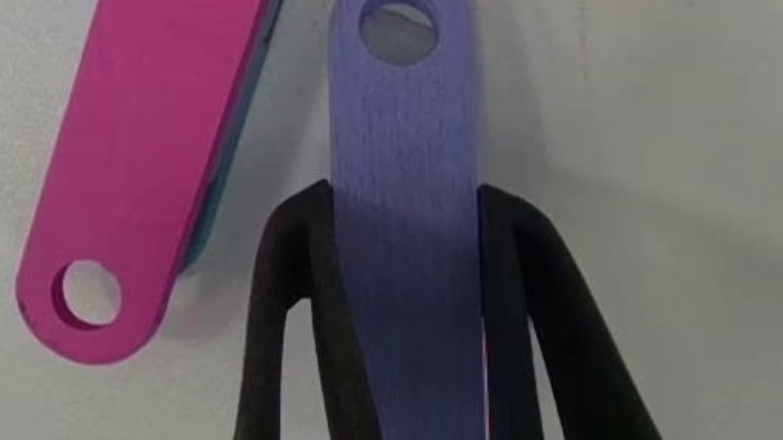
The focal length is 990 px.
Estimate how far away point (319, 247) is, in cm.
11.3
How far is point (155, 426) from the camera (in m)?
0.15
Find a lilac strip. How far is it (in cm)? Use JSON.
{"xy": [399, 115], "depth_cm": 11.6}
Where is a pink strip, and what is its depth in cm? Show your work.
Pixel: (189, 23)
Edge pixels: (97, 1), (269, 52)
Apparent span = sqrt((269 - 97)**2 + (52 - 1)**2) = 179 px
Actual span ~ 2.2 cm
Distance = focal length * actual span / apparent span = 990 * 2.2 / 179 = 12.2 cm
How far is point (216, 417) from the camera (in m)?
0.14
